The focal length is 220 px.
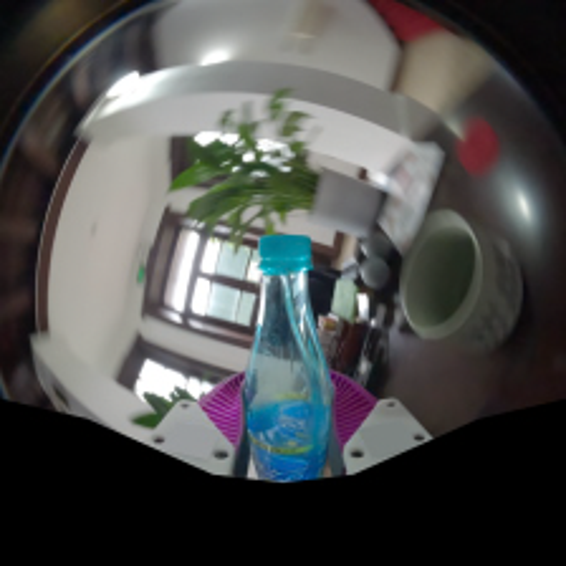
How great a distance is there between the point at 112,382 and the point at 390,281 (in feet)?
6.295

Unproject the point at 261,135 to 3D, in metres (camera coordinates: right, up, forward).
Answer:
(-0.142, 0.906, 1.142)

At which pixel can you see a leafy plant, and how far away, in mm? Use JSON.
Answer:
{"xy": [248, 165], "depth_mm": 508}

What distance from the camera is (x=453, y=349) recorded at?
18.7cm

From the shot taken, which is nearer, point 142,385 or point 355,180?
point 355,180

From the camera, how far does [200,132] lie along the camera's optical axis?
3.895ft

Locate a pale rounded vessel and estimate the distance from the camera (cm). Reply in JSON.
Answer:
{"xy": [445, 274], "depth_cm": 17.8}

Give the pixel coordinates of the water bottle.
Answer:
(289,355)

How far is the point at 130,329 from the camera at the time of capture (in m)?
3.242

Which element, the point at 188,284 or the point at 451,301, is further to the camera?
the point at 188,284

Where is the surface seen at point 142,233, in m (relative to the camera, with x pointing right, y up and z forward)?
(-2.477, 0.839, 3.216)

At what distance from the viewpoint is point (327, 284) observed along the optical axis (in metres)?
0.953

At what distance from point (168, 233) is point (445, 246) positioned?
3986 millimetres

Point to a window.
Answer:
(203, 274)

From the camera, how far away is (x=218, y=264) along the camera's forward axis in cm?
374.5

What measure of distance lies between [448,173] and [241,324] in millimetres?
3854

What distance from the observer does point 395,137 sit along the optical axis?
2.845 feet

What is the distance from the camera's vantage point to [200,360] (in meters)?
3.400

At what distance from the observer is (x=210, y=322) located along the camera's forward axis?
3.744 metres

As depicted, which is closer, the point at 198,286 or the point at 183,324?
the point at 183,324

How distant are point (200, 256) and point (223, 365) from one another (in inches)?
75.69
